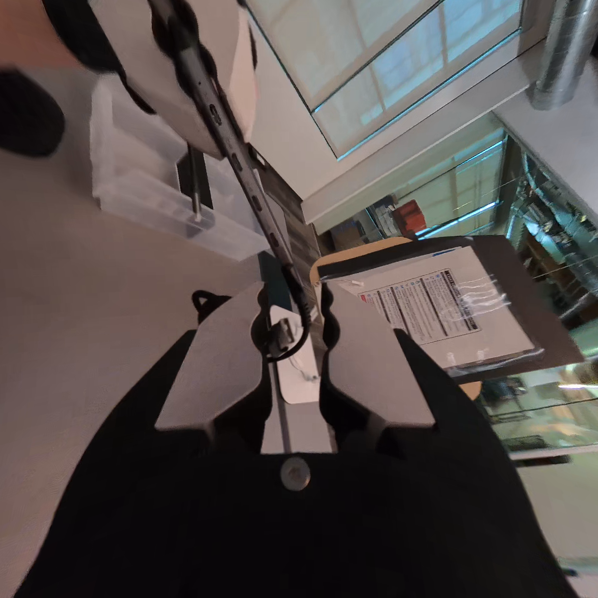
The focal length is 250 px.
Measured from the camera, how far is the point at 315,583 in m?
0.04

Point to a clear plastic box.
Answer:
(145, 181)

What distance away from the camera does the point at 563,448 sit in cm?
267.4

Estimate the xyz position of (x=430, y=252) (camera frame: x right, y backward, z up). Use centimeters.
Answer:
(26.3, -50.2, 9.3)

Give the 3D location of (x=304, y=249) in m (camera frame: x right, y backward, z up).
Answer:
(0.064, -3.107, 0.607)

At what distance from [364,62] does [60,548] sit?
346.8cm

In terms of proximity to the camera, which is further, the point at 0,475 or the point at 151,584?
the point at 0,475

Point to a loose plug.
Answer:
(281,335)

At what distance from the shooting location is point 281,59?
2326mm

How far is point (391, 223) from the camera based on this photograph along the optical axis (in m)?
3.49

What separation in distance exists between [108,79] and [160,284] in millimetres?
357

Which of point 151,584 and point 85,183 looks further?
point 85,183

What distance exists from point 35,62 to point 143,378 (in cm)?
29.6

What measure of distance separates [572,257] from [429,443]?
15.797 feet

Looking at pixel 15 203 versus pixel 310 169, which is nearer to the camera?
pixel 15 203

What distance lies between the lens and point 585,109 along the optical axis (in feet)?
7.48

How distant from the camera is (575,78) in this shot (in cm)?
220.1

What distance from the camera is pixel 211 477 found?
0.05 metres

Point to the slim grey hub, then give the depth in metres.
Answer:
[250, 187], 0.130 metres

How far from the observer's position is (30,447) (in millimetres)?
211
